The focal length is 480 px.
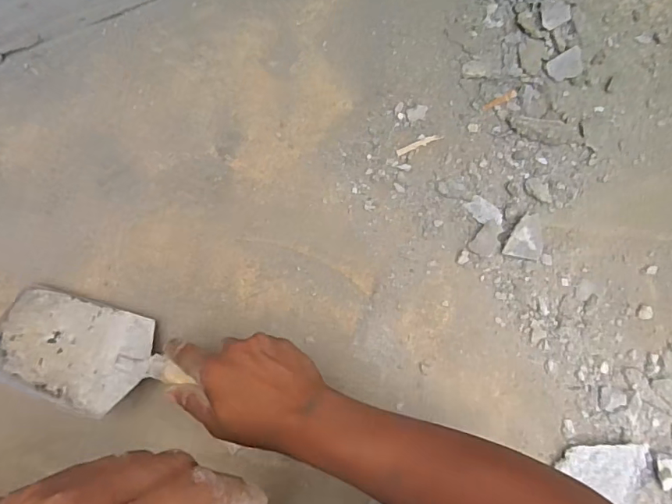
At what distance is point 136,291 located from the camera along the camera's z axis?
1.679 ft

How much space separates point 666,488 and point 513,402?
18.2 centimetres

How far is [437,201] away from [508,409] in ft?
0.783

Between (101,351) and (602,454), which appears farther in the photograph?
(602,454)

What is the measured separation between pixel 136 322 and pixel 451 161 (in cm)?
37.3

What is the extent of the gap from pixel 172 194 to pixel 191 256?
0.069m

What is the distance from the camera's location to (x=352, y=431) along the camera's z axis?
0.350 metres

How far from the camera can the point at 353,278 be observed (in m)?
0.523

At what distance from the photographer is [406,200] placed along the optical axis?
0.525 metres

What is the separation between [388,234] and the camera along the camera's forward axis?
1.720 feet

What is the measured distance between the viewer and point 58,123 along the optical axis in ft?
1.669

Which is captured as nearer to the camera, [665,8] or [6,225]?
[6,225]

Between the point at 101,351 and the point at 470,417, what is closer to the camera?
the point at 101,351

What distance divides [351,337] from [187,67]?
345mm

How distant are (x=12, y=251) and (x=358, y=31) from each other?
437 mm

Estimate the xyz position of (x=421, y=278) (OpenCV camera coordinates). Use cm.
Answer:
(9.5, 2.8, 52.8)

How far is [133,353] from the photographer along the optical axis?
471 millimetres

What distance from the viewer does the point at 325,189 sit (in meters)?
0.521

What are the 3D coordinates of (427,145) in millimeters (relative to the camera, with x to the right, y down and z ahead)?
(103, -120, 529)

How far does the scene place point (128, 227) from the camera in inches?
20.02

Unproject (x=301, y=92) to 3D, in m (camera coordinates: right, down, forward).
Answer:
(-0.038, -0.179, 0.522)
